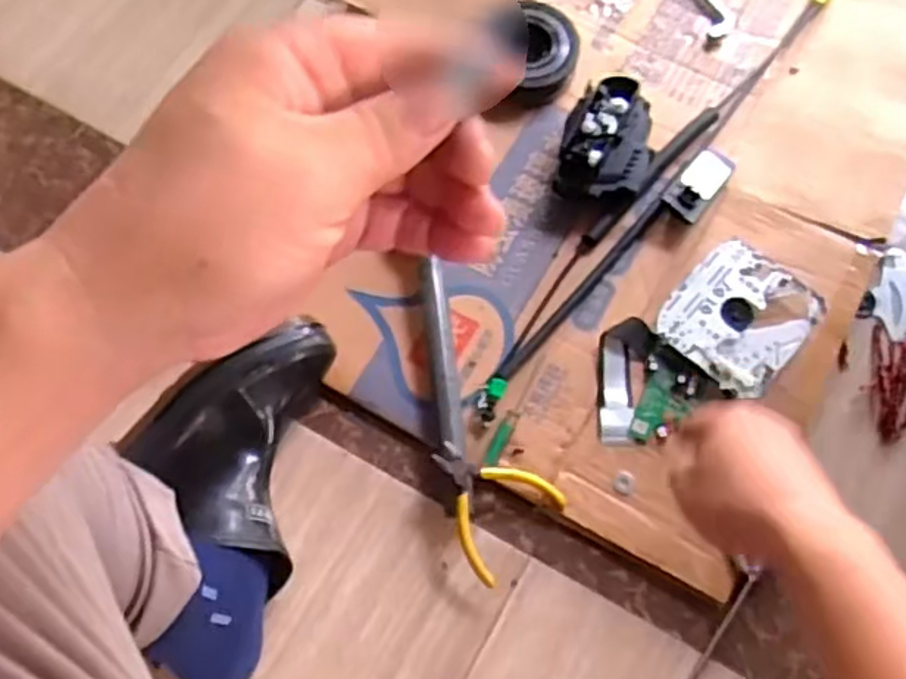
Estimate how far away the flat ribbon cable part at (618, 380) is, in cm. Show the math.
Opposite edges: (635, 317), (602, 442)
Physical span ≈ 11.5 cm
Apparent span = √((635 - 602)² + (442 - 317)²) = 129 px
Focal length ≈ 840 px
Distance from the camera = focal length × physical span / apparent span = 840 × 11.5 / 129 = 74.9 cm
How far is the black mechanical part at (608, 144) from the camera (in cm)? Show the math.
Opposite edges: (608, 76), (608, 198)
Physical span ≈ 11.8 cm
Apparent span = 198 - 76 = 122 px
Distance from the camera = focal length × physical span / apparent span = 840 × 11.8 / 122 = 81.2 cm
